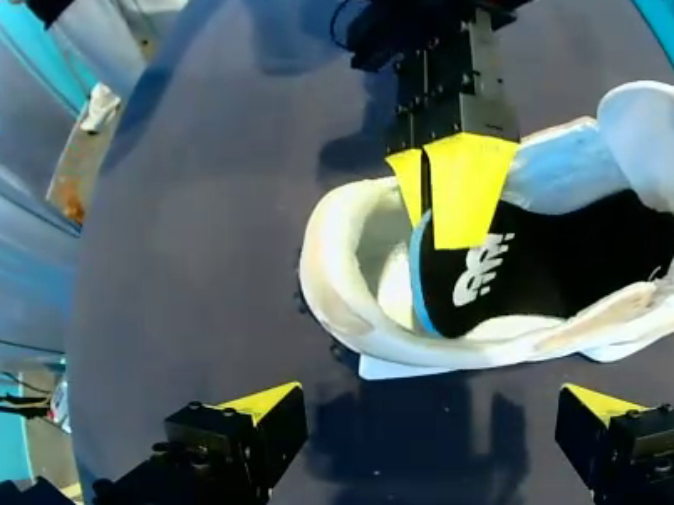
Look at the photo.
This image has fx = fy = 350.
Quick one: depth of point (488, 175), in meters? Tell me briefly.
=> Point (488, 175) sits 0.101 meters from the camera.
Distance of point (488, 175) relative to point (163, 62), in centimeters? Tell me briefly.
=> Point (163, 62) and point (488, 175) sit about 43.5 centimeters from each other.
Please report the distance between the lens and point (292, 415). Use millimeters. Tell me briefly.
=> The camera sees point (292, 415) at a depth of 101 millimeters.
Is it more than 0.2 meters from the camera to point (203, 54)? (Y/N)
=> Y
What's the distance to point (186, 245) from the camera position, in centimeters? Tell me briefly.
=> The range from the camera to point (186, 245) is 26.4 centimeters.
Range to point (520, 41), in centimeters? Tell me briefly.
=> From where the picture was taken, point (520, 41) is about 26.0 centimeters away.
